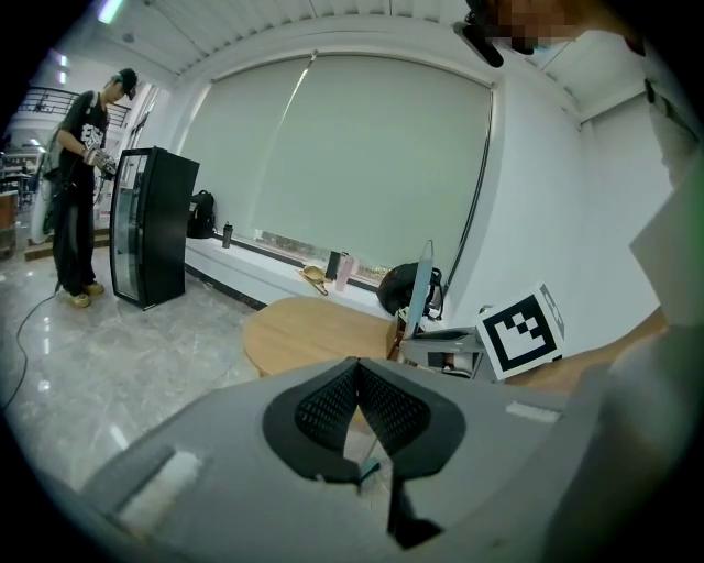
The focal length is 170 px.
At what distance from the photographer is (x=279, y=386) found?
7.0 centimetres

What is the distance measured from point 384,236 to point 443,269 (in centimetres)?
51.2

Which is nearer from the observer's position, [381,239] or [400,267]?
[400,267]

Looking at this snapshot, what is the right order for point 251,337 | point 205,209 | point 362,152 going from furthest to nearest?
1. point 205,209
2. point 362,152
3. point 251,337

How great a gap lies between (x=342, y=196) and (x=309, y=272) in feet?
1.993

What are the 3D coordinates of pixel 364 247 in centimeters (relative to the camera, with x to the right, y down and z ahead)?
(7.3, -22.9, 119.6)

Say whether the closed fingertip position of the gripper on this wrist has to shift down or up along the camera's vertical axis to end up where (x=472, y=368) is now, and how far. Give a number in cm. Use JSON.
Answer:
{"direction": "down", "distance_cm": 4.7}

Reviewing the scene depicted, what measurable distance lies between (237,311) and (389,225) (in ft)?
4.329

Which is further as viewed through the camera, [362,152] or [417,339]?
[362,152]

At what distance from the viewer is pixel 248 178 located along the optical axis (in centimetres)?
120.3

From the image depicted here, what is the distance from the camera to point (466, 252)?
104.3cm

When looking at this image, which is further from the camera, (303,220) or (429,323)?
(303,220)

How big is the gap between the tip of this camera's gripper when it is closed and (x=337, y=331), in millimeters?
481

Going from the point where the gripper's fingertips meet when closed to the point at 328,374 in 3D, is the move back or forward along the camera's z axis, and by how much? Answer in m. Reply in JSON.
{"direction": "back", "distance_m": 0.024}

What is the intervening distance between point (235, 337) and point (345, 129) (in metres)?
1.662

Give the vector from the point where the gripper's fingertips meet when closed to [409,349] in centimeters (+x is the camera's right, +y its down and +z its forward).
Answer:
(6.8, 4.4, 10.4)

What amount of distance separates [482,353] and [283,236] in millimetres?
1407

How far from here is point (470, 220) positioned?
104.6cm

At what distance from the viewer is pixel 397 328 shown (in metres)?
0.516

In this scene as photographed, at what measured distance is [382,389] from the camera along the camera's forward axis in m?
0.082

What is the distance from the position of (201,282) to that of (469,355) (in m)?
1.959

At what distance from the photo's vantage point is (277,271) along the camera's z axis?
1171 mm

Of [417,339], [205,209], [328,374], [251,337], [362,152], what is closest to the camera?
[328,374]

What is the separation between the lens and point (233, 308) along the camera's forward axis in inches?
44.93

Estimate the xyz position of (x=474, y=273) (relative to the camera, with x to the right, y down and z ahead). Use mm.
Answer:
(749, -37, 907)

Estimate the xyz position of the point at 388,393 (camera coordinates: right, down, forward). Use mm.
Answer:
(18, 61, 77)

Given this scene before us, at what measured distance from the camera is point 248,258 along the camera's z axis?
1.215 m
